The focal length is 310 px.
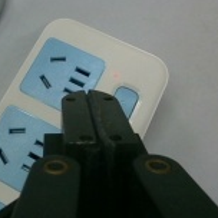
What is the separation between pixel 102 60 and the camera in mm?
168

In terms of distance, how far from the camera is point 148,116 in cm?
16.3

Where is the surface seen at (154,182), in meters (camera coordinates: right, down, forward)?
(0.009, 0.016, 0.069)

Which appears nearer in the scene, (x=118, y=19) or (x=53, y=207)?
(x=53, y=207)

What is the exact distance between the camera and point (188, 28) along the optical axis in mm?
211

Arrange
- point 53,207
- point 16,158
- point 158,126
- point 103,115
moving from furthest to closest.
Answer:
point 158,126 → point 16,158 → point 103,115 → point 53,207

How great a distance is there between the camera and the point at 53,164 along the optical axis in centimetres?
7.4

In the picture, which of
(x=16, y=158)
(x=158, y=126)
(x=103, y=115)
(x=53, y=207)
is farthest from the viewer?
(x=158, y=126)

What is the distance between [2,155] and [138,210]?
99 millimetres

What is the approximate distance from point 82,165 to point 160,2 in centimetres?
16.4

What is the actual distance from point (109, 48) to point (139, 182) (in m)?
0.112

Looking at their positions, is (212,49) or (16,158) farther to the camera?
(212,49)

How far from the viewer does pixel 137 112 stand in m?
0.163

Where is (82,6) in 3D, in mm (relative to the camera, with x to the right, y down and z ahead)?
(-18, -70, 208)

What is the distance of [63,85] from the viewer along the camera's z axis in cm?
16.2

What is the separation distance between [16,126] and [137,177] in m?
0.098

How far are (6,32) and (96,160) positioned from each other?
148 mm

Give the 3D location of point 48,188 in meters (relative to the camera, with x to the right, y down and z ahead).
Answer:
(-0.013, 0.017, 0.064)

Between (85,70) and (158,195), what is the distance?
10.9 cm

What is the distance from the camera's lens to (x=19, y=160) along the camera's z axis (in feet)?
0.495

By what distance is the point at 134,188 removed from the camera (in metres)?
0.074

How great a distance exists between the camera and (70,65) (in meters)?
0.165

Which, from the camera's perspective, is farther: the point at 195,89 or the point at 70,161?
the point at 195,89
